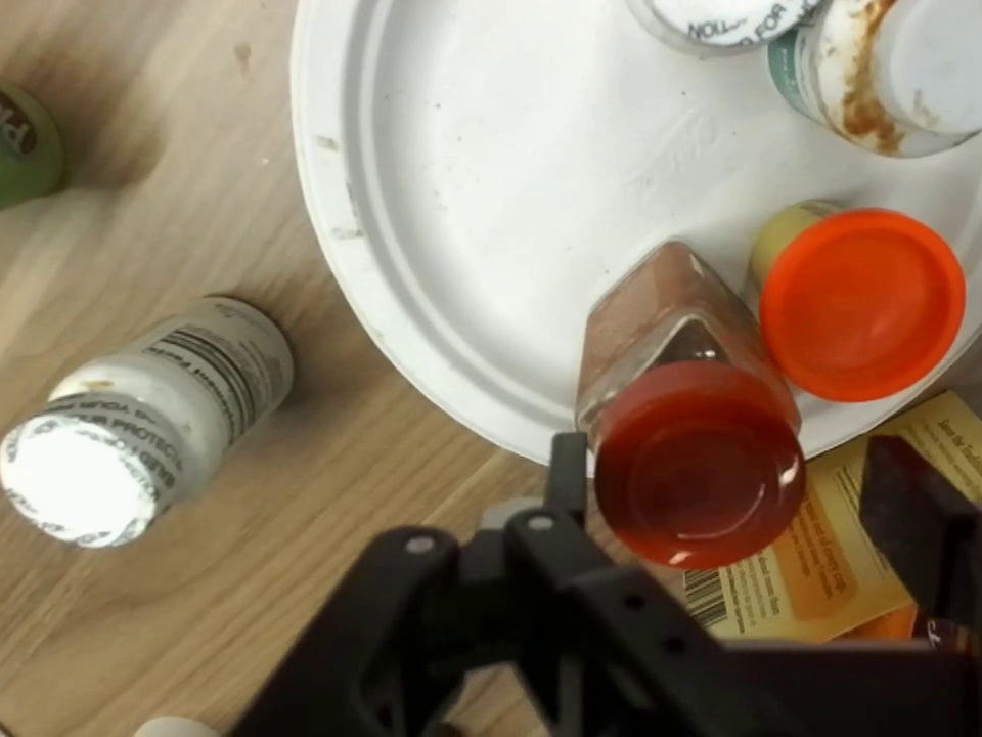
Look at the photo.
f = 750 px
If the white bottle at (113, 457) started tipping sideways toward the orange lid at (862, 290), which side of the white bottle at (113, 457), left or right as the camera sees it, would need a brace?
right

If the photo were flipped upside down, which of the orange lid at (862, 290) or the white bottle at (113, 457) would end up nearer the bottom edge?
the orange lid

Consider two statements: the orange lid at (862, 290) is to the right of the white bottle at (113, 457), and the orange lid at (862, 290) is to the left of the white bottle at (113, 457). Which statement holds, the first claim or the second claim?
the first claim

